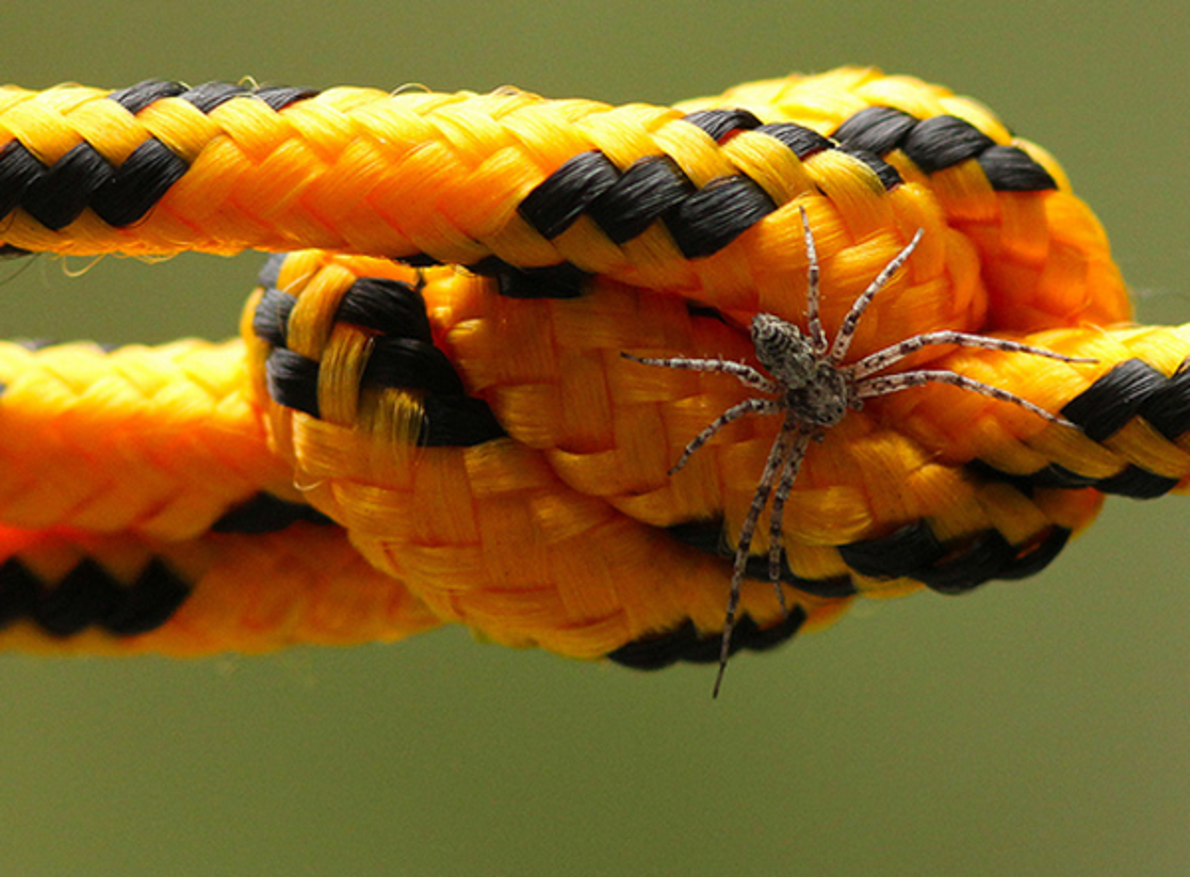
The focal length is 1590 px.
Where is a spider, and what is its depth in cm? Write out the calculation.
Pixel: (820, 399)
Edge pixels: (713, 693), (923, 233)
Size in pixels = sqrt((923 - 713)^2 + (693 - 233)^2) = 506 px
Physical size ≈ 2.4 cm
Distance from the camera = focal length * physical size / size in pixels = 1590 * 2.4 / 506 = 7.5 cm
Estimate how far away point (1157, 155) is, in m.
0.099
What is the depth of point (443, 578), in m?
0.079
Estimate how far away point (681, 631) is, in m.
0.082
